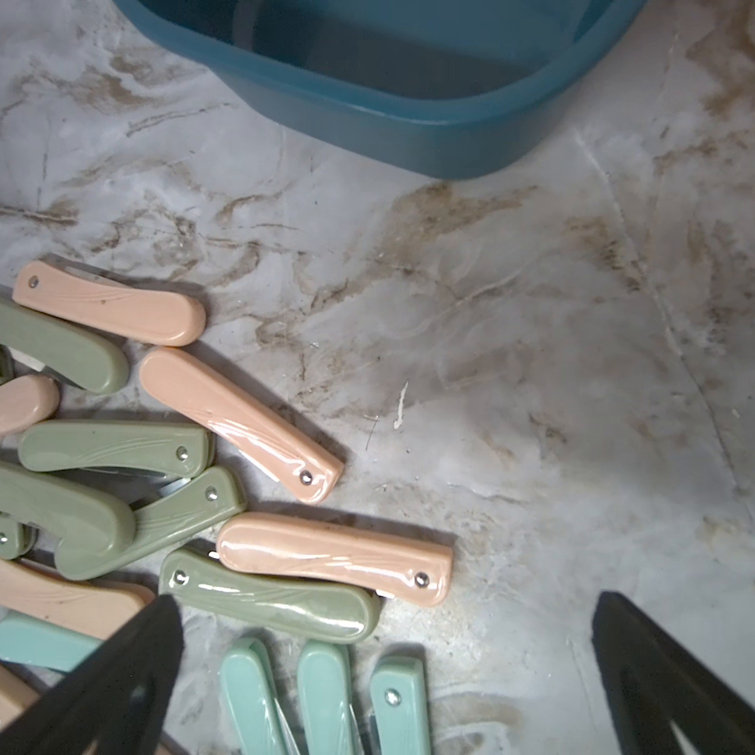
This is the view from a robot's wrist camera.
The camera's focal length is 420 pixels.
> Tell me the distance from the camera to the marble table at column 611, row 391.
15.7 centimetres
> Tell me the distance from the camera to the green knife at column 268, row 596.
17.4 centimetres
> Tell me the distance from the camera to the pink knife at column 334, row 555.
16.8 centimetres
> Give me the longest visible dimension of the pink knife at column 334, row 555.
9.6 centimetres
